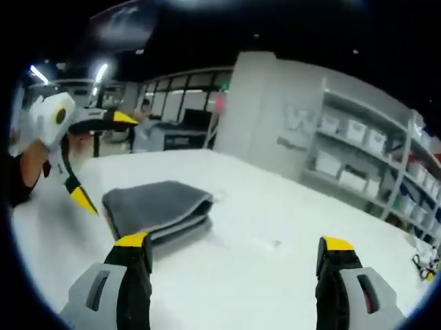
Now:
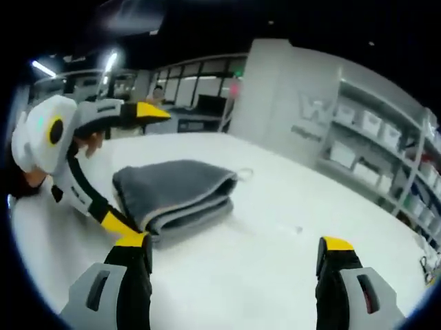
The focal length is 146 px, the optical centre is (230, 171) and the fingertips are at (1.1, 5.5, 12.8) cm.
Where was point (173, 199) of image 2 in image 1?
[155, 220]
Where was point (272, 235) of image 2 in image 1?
[250, 249]
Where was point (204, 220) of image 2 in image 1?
[185, 237]
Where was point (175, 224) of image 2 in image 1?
[158, 241]
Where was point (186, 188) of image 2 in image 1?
[167, 209]
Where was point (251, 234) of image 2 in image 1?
[231, 249]
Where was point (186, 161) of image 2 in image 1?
[168, 183]
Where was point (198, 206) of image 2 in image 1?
[178, 226]
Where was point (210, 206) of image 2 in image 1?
[189, 225]
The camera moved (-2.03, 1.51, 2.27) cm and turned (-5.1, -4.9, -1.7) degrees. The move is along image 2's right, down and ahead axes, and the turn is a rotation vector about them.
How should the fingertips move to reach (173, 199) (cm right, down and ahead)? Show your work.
Same point in image 1: (155, 220)
Lens distortion: too large to triangulate
Estimated depth: about 17.9 cm
Right of the camera: about -7.4 cm
Down from the camera: about 3.7 cm
From the fingertips = (right, down, depth) - fingertips = (-7.4, 3.7, 17.9) - (1.1, 5.5, 12.8) = (-8.5, -1.8, 5.1) cm
Would the fingertips close on that exact spot? no
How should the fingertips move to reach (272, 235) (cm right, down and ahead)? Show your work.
Same point in image 1: (250, 249)
Lens distortion: too large to triangulate
Estimated depth: about 24.0 cm
Right of the camera: about 7.7 cm
Down from the camera: about 11.7 cm
From the fingertips = (right, down, depth) - fingertips = (7.7, 11.7, 24.0) - (1.1, 5.5, 12.8) = (6.6, 6.2, 11.2) cm
Would the fingertips close on that exact spot? no
